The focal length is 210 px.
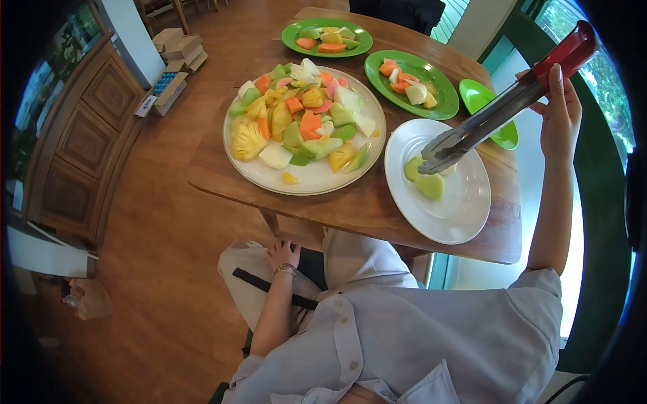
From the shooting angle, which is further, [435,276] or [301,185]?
[435,276]

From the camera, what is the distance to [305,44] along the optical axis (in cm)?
37.3

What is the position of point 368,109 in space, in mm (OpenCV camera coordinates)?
(75, -156, 329)

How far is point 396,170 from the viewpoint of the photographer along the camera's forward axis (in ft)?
0.95

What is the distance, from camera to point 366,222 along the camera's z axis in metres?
0.29

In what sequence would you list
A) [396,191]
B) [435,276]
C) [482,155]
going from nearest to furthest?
1. [396,191]
2. [482,155]
3. [435,276]

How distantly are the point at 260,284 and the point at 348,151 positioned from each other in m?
0.35

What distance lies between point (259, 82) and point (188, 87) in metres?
1.75

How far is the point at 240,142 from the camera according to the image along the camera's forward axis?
0.889 feet

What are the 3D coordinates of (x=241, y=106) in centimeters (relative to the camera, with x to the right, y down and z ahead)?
(-13.8, -15.3, 29.6)

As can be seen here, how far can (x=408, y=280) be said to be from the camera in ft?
1.44

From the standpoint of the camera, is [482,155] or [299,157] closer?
[299,157]

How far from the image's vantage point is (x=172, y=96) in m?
1.11

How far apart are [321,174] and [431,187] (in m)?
0.17

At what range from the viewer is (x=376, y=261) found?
1.519ft

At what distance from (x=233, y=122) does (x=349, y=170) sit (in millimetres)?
197

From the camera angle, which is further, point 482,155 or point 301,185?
point 482,155

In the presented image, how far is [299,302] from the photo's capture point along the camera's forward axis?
41.9 centimetres

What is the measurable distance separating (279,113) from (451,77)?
1.598ft

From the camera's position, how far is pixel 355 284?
448mm

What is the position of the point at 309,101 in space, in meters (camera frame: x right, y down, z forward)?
(-0.023, -0.145, 0.279)

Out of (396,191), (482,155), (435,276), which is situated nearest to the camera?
(396,191)

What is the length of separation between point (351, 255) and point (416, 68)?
0.47m
